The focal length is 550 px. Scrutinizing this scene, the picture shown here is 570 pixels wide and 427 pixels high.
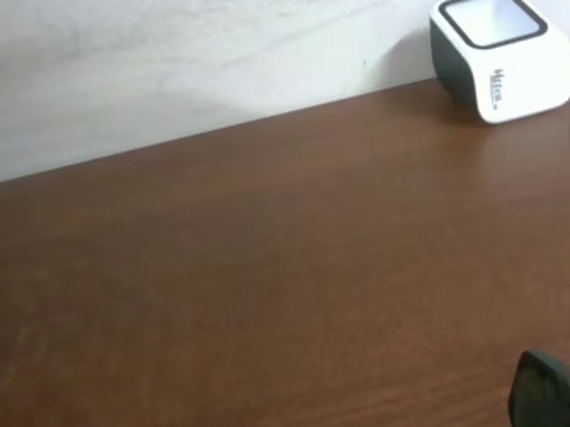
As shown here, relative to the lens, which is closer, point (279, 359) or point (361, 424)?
point (361, 424)

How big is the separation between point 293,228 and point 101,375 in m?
0.18

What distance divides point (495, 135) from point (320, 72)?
0.667 ft

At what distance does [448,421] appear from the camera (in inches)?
11.00

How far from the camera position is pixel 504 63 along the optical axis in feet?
1.59

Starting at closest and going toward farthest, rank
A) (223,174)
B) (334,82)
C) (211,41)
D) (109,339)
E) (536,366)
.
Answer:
(536,366) < (109,339) < (223,174) < (211,41) < (334,82)

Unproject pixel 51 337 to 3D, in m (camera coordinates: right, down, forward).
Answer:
(-0.166, 0.088, 0.383)

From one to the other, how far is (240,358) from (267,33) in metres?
0.37

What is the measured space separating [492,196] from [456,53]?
15.4cm

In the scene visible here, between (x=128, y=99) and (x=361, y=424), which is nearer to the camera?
(x=361, y=424)

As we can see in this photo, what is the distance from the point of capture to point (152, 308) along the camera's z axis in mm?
390

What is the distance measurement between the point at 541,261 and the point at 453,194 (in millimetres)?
95

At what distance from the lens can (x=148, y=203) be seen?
1.694ft

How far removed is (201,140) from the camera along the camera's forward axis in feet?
2.01

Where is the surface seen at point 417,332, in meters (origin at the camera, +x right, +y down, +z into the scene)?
(0.076, 0.069, 0.330)

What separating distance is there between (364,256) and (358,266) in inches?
0.50

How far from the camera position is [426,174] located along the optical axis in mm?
467

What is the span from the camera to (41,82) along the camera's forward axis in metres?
0.58

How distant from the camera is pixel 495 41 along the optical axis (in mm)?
498

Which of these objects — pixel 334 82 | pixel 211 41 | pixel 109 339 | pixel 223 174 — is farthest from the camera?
pixel 334 82

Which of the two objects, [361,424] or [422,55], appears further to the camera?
[422,55]

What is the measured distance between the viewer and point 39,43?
0.56 metres

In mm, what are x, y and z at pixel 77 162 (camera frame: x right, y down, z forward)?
(-245, -60, 633)
